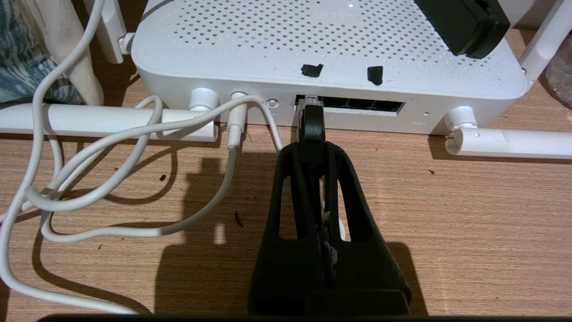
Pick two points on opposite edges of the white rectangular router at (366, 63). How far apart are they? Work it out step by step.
Real size ~ 19.7 cm
Endpoints: (130, 49), (523, 73)
Size in pixels = sqrt((523 - 130)**2 + (73 - 49)**2) = 394 px
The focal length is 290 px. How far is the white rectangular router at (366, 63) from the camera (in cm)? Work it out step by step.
Depth = focal length * real size / size in pixels = 290 * 19.7 / 394 = 14.5 cm
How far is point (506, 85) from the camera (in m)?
0.145
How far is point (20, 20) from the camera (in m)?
0.112
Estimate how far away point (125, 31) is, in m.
0.149
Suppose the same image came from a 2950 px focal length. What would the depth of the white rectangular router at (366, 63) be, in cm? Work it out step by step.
Depth = focal length * real size / size in pixels = 2950 * 19.7 / 394 = 147.5 cm
